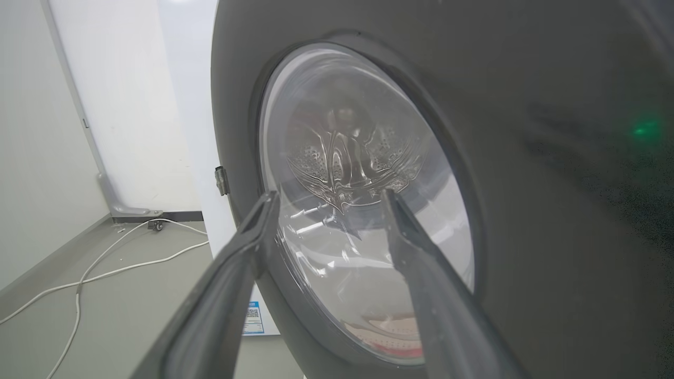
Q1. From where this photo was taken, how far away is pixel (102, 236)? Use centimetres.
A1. 105.2 cm from the camera.

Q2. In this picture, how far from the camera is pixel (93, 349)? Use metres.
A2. That's 0.618 m.

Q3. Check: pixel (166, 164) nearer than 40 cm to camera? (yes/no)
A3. no

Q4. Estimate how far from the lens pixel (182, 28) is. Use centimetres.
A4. About 36.3 cm from the camera.

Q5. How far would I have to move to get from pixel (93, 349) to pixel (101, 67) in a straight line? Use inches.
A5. The distance is about 35.3 in.

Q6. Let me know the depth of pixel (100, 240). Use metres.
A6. 1.030 m from the camera.

